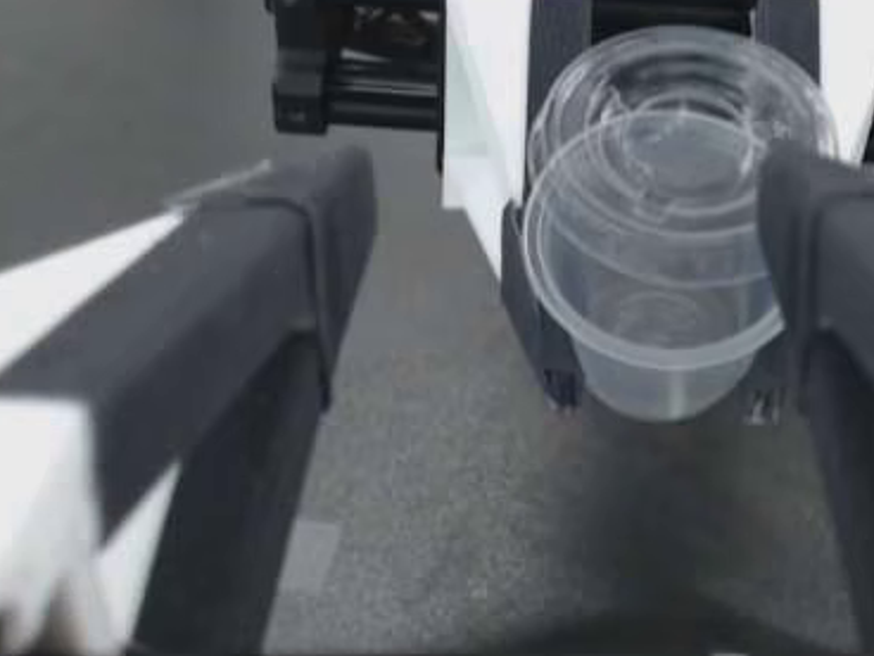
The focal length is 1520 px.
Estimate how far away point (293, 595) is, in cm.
36.4
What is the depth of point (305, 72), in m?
0.298
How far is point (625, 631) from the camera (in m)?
0.361
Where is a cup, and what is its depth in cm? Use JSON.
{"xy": [661, 231], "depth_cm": 21.3}
